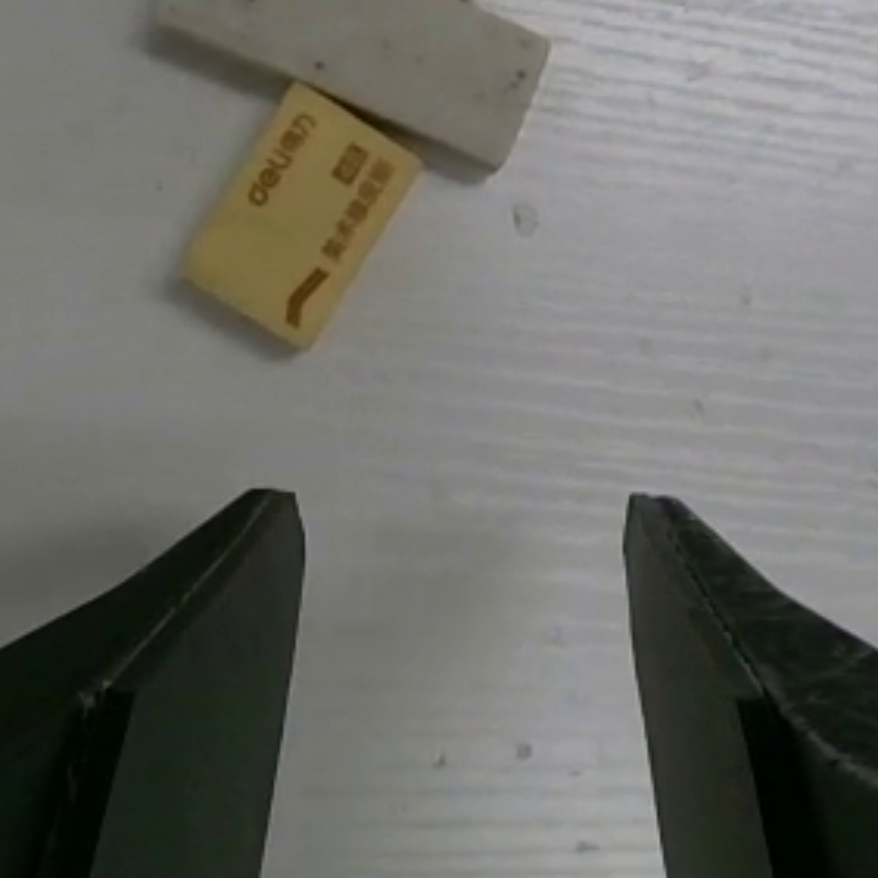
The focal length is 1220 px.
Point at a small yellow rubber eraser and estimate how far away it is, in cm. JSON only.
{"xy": [294, 228], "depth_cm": 17.2}
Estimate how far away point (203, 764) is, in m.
0.105
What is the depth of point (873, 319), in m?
0.199
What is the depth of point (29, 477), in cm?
18.1
